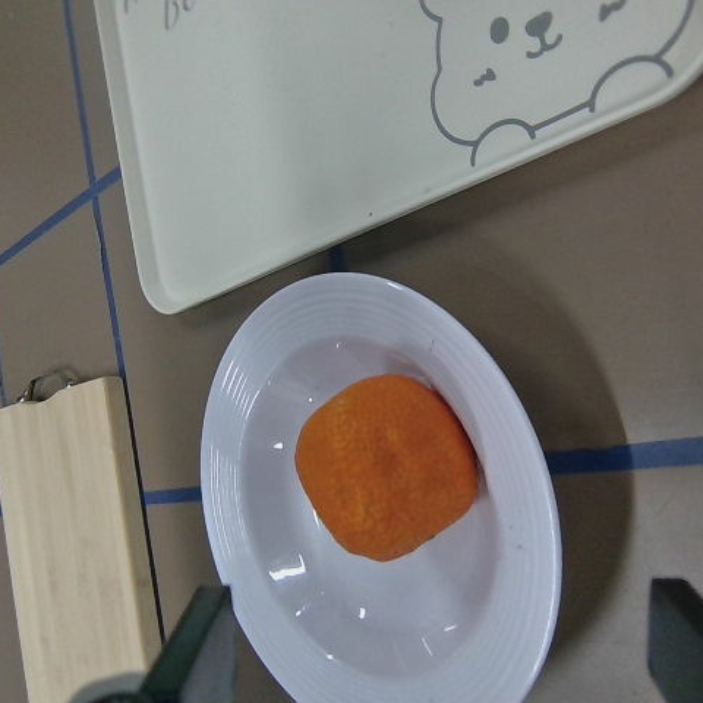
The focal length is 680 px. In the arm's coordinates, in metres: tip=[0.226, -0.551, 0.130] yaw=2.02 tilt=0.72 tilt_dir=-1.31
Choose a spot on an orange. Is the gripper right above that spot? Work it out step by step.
Orange: pixel (385, 454)
Going straight down, the gripper lands at: (640, 502)
Gap right in the picture ≈ -0.074 m
Gap up in the picture ≈ 0.020 m
Picture right, in the arm's axes = (cos(yaw), sin(yaw)) = (cos(2.02), sin(2.02)) = (-0.434, 0.901)
Picture up, in the arm's axes = (-sin(yaw), cos(yaw)) = (-0.901, -0.434)
Move = gap right * picture right + gap up * picture up = -0.074 * (-0.434, 0.901) + 0.020 * (-0.901, -0.434) = (0.014, -0.075) m
Target = tip + move = (0.226, -0.551) + (0.014, -0.075) = (0.240, -0.626) m
Length of the move = sqrt(0.014^2 + (-0.075)^2) = 0.076 m
Lined up (within 0.02 m)? 0.076 >= 0.02, so no
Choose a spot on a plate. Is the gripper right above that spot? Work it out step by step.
Plate: pixel (450, 621)
Going straight down, the gripper lands at: (640, 502)
Gap right in the picture ≈ -0.083 m
Gap up in the picture ≈ -0.061 m
Picture right, in the arm's axes = (cos(yaw), sin(yaw)) = (cos(2.02), sin(2.02)) = (-0.434, 0.901)
Picture up, in the arm's axes = (-sin(yaw), cos(yaw)) = (-0.901, -0.434)
Move = gap right * picture right + gap up * picture up = -0.083 * (-0.434, 0.901) + (-0.061) * (-0.901, -0.434) = (0.091, -0.048) m
Target = tip + move = (0.226, -0.551) + (0.091, -0.048) = (0.317, -0.599) m
Length of the move = sqrt(0.091^2 + (-0.048)^2) = 0.103 m
Lined up (within 0.02 m)? 0.103 >= 0.02, so no
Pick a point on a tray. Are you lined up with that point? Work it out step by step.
Tray: pixel (284, 125)
Going straight down, the gripper lands at: (640, 502)
Gap right in the picture ≈ -0.187 m
Gap up in the picture ≈ 0.186 m
Picture right, in the arm's axes = (cos(yaw), sin(yaw)) = (cos(2.02), sin(2.02)) = (-0.434, 0.901)
Picture up, in the arm's axes = (-sin(yaw), cos(yaw)) = (-0.901, -0.434)
Move = gap right * picture right + gap up * picture up = -0.187 * (-0.434, 0.901) + 0.186 * (-0.901, -0.434) = (-0.086, -0.249) m
Target = tip + move = (0.226, -0.551) + (-0.086, -0.249) = (0.140, -0.800) m
Length of the move = sqrt((-0.086)^2 + (-0.249)^2) = 0.263 m
Lined up (within 0.02 m)? 0.263 >= 0.02, so no
